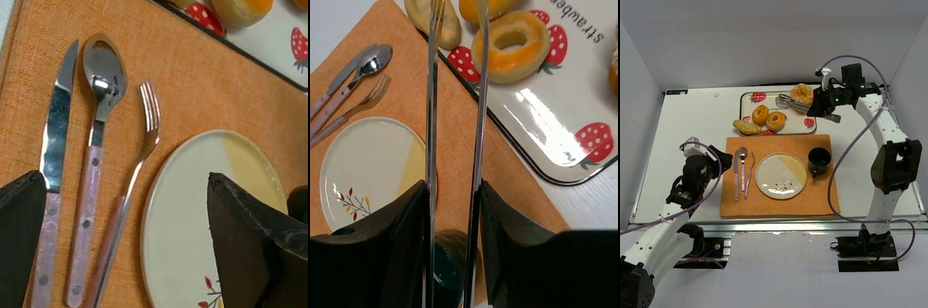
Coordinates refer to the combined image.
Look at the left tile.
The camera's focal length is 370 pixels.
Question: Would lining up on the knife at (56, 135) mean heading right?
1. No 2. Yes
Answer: 1. No

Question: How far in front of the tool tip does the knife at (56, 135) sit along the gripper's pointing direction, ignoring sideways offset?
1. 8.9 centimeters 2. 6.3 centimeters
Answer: 1. 8.9 centimeters

